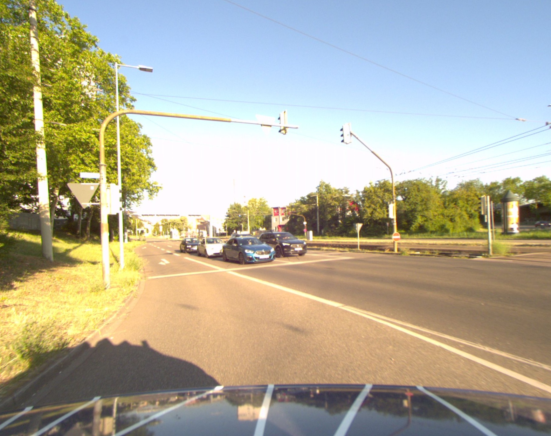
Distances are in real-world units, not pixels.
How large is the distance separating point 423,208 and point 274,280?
53427 millimetres

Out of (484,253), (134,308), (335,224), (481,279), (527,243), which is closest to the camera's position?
(134,308)

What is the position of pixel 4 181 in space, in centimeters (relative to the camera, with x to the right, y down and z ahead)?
(-498, -66, 531)

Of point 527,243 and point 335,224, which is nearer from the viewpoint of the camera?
point 527,243

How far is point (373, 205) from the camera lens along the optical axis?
187 ft

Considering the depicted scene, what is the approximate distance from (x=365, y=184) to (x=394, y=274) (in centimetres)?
5337

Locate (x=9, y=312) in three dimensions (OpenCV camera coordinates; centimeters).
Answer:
(-517, 185, 541)

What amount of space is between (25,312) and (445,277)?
11241mm

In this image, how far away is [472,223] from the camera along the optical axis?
58.9 meters

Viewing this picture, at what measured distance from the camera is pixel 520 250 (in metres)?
19.0

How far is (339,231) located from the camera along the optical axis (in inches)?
2578

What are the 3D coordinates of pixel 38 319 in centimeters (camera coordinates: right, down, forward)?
(-454, 193, 533)

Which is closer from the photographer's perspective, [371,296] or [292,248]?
[371,296]

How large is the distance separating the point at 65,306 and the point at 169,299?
7.72ft

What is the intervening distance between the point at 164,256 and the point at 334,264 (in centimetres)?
1622

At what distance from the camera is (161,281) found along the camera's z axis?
11.1 metres

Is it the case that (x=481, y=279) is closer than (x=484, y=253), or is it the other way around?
(x=481, y=279)

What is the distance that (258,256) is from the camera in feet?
44.9

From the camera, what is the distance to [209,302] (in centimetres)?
719

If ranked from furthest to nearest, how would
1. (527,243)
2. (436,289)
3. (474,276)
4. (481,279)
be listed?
1. (527,243)
2. (474,276)
3. (481,279)
4. (436,289)

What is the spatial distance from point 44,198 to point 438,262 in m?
17.5

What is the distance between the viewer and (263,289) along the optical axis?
854cm

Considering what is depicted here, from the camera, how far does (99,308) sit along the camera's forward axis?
631cm
